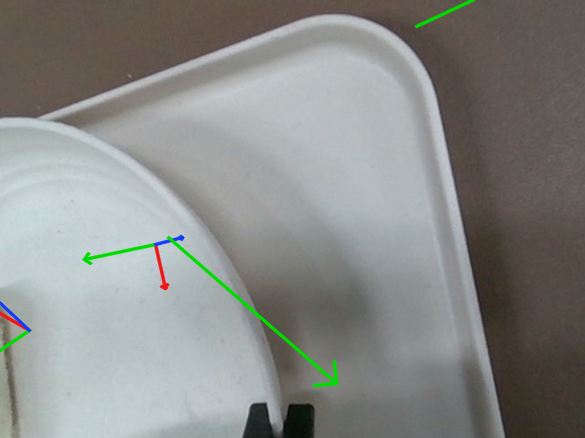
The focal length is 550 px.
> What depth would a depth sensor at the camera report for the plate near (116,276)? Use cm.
About 17.7 centimeters
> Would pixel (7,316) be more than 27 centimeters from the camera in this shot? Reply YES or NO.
NO
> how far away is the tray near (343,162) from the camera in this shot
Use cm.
About 16.8 centimeters
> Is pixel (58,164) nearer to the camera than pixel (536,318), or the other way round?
Pixel (536,318)
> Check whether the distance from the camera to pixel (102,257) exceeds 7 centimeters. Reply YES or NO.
YES
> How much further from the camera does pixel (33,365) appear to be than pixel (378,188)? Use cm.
About 2.9 centimeters
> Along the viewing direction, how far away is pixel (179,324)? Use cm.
About 16.9 centimeters
